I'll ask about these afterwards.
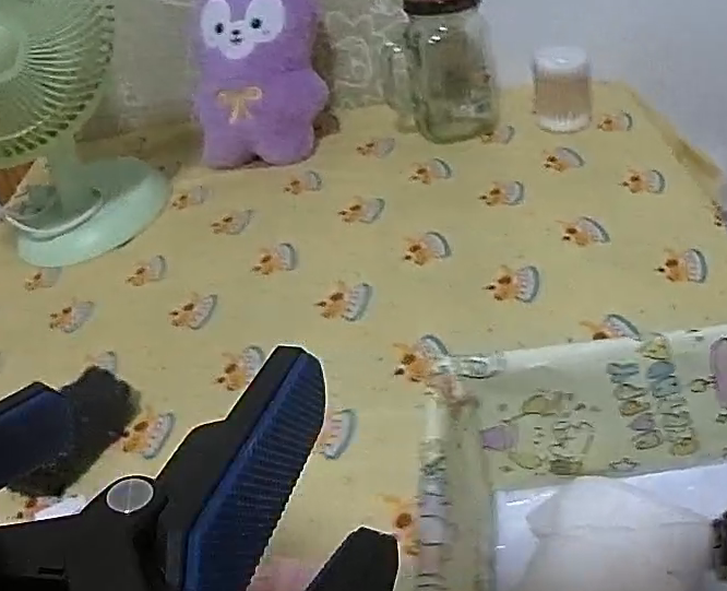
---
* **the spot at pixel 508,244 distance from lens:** 48 cm.
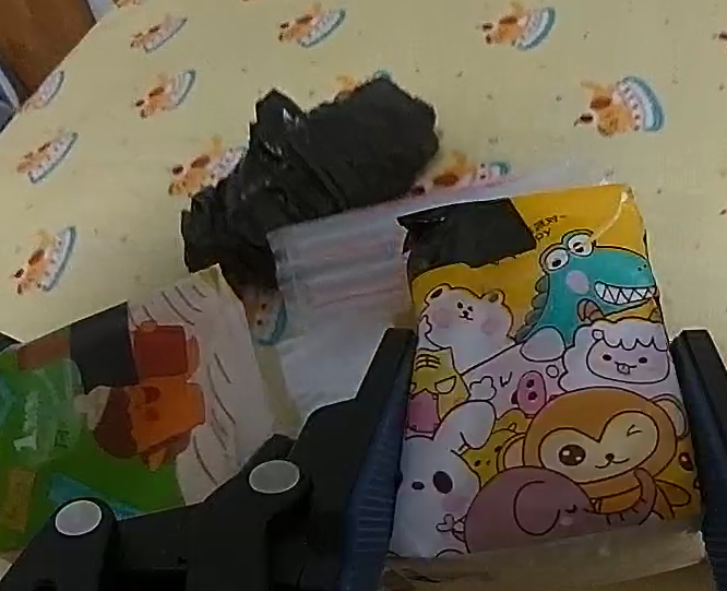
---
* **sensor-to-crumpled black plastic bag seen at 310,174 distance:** 22 cm.
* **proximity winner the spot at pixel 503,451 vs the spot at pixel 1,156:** The spot at pixel 503,451.
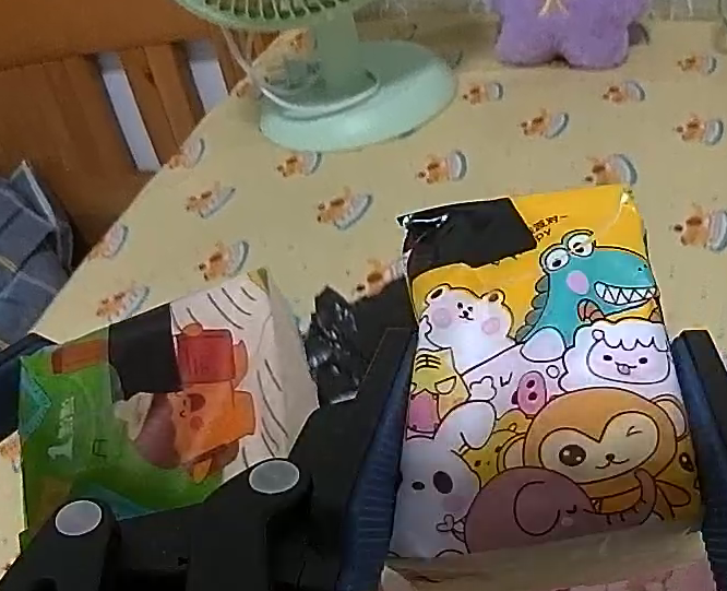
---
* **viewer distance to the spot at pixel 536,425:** 10 cm.
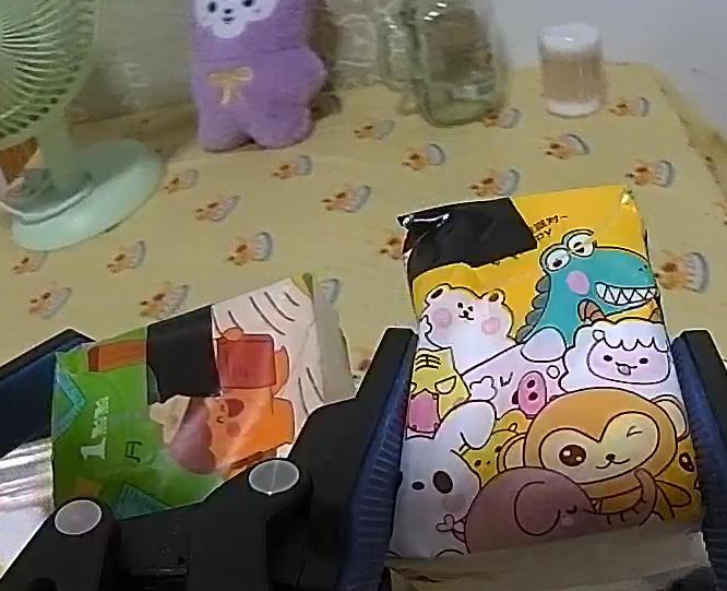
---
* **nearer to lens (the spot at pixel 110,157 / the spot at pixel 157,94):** The spot at pixel 110,157.
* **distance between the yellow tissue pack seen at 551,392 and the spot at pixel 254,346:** 6 cm.
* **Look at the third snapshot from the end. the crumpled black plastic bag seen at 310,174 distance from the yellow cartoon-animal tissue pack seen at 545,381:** 14 cm.
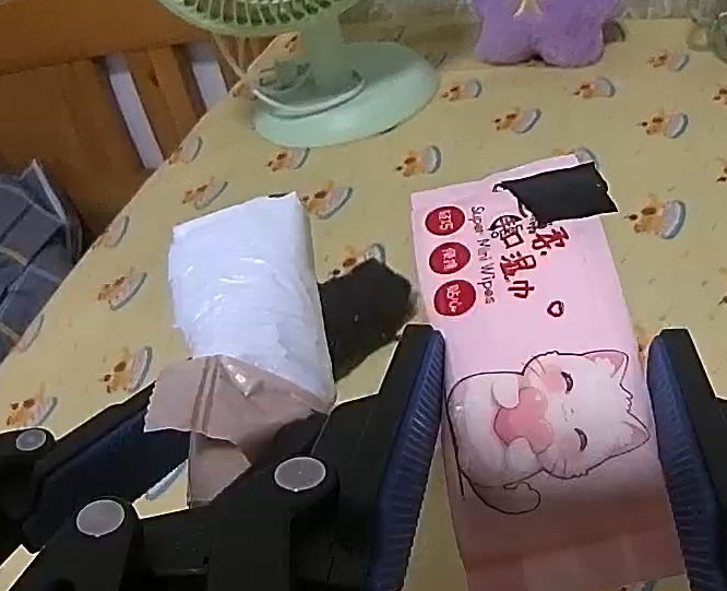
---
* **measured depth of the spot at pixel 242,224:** 16 cm.
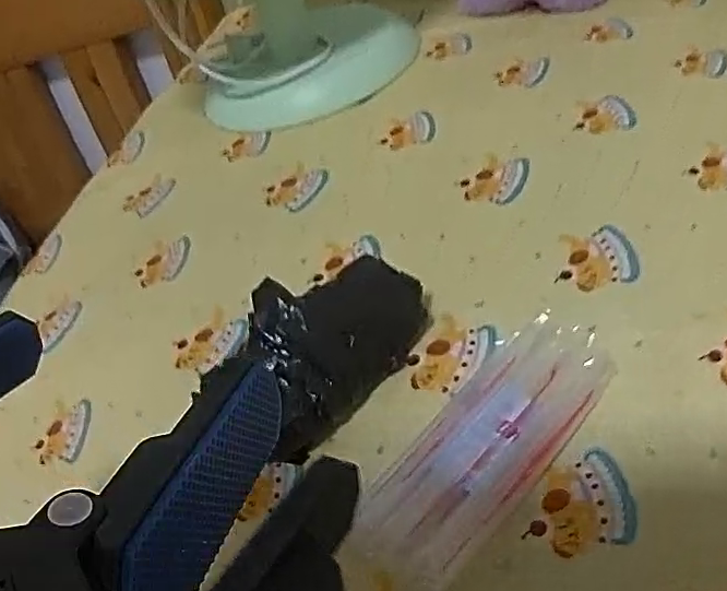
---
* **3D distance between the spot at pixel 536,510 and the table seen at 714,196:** 17 cm.
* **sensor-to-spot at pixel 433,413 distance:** 25 cm.
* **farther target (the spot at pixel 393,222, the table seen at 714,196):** The spot at pixel 393,222.
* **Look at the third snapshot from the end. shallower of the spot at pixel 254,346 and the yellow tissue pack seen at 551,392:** The yellow tissue pack seen at 551,392.
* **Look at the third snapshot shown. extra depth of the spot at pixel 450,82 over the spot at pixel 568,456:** 45 cm.
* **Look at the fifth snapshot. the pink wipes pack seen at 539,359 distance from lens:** 12 cm.
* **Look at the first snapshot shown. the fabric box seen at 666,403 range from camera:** 26 cm.
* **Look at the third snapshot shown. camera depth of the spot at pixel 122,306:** 43 cm.
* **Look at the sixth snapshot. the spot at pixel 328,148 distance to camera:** 41 cm.
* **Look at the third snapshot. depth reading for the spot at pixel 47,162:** 98 cm.
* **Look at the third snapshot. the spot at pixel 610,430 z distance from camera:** 9 cm.
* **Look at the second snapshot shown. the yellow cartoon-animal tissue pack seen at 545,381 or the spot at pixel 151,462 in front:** The yellow cartoon-animal tissue pack seen at 545,381.
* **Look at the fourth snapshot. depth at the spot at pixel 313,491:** 9 cm.
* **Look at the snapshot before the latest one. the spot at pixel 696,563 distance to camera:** 7 cm.
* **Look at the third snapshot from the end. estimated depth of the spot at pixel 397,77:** 68 cm.
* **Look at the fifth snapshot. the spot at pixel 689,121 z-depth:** 45 cm.
